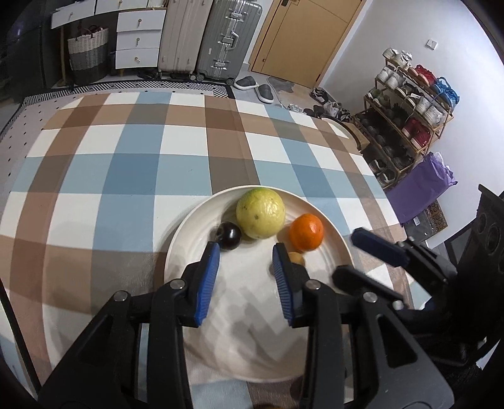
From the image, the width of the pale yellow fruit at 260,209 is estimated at 2 inches.
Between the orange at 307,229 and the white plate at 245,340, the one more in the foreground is the white plate.
